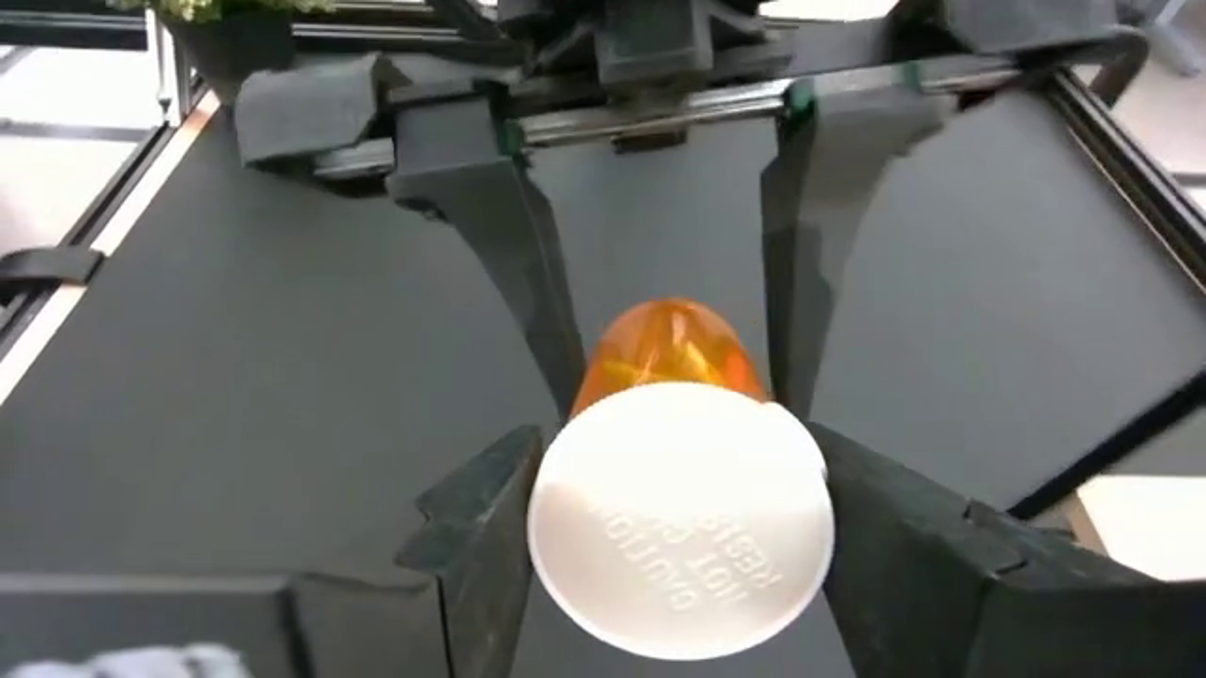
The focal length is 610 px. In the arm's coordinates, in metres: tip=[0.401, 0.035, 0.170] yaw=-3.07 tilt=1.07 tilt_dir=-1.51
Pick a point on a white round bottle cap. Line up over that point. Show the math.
White round bottle cap: at (681, 511)
Spot straight below the gripper: (623, 673)
Error right in the image ≈ 0.000 m
Error up in the image ≈ -0.020 m, after correcting for the viewing angle (in raw pixels, the point is above the landing spot)
Image right, in the arm's axes = (cos(yaw), sin(yaw)) = (cos(-3.07), sin(-3.07)) = (-0.997, -0.072)
Image up, in the arm's axes = (-sin(yaw), cos(yaw)) = (0.072, -0.997)
Move = error right * image right + error up * image up = 0.000 * (-0.997, -0.072) + (-0.020) * (0.072, -0.997) = (-0.001, 0.020) m
Goal = tip + move = (0.401, 0.035) + (-0.001, 0.020) = (0.400, 0.055) m
Distance to move = sqrt((-0.001)^2 + 0.020^2) = 0.02002 m
Lined up to begin with (within 0.02 m)? 0.02002 >= 0.02, so no
